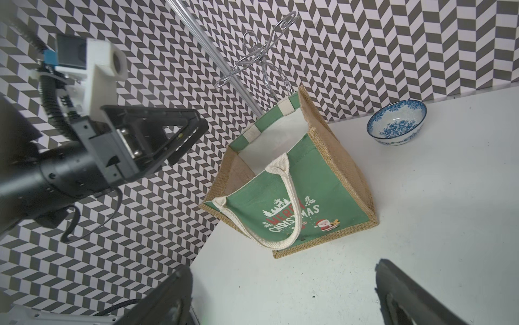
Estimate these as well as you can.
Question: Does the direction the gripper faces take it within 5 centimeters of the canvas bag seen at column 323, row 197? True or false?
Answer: false

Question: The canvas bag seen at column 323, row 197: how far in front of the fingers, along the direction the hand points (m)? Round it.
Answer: about 0.20 meters

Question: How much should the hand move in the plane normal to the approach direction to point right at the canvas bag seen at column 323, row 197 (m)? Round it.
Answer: 0.09 meters to the right, 0.09 meters down

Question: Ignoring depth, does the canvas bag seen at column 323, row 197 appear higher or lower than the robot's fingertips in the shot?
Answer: higher

